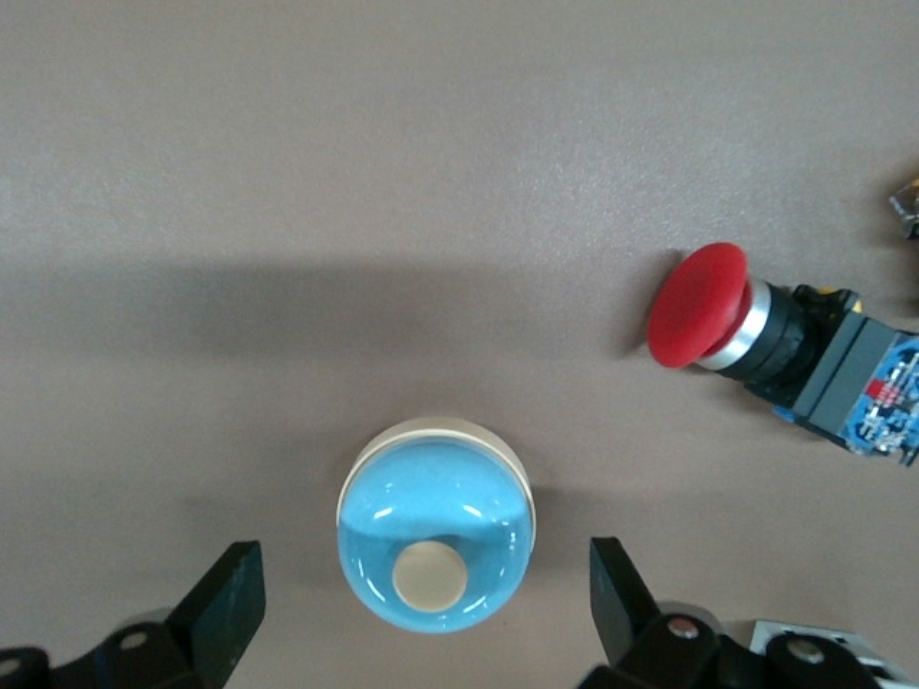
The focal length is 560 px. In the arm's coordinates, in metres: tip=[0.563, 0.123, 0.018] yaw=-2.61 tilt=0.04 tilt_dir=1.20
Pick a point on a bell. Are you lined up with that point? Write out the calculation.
Bell: pixel (435, 543)
Spot straight below the gripper: (426, 548)
Error right in the image ~ 0.004 m
Error up in the image ~ 0.009 m
Image right, in the arm's axes = (cos(yaw), sin(yaw)) = (cos(-2.61), sin(-2.61)) = (-0.862, -0.507)
Image up, in the arm's axes = (-sin(yaw), cos(yaw)) = (0.507, -0.862)
Move = error right * image right + error up * image up = 0.004 * (-0.862, -0.507) + 0.009 * (0.507, -0.862) = (0.001, -0.010) m
Target = tip + move = (0.563, 0.123) + (0.001, -0.010) = (0.564, 0.113) m
Length of the move = sqrt(0.001**2 + (-0.010)**2) = 0.010 m
Lined up (within 0.02 m)? 0.010 < 0.02, so yes
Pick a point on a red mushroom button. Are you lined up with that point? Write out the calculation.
Red mushroom button: pixel (720, 309)
Spot straight below the gripper: (426, 548)
Error right in the image ~ 0.079 m
Error up in the image ~ 0.071 m
Image right, in the arm's axes = (cos(yaw), sin(yaw)) = (cos(-2.61), sin(-2.61)) = (-0.862, -0.507)
Image up, in the arm's axes = (-sin(yaw), cos(yaw)) = (0.507, -0.862)
Move = error right * image right + error up * image up = 0.079 * (-0.862, -0.507) + 0.071 * (0.507, -0.862) = (-0.032, -0.101) m
Target = tip + move = (0.563, 0.123) + (-0.032, -0.101) = (0.531, 0.022) m
Length of the move = sqrt((-0.032)**2 + (-0.101)**2) = 0.106 m
Lined up (within 0.02 m)? 0.106 >= 0.02, so no
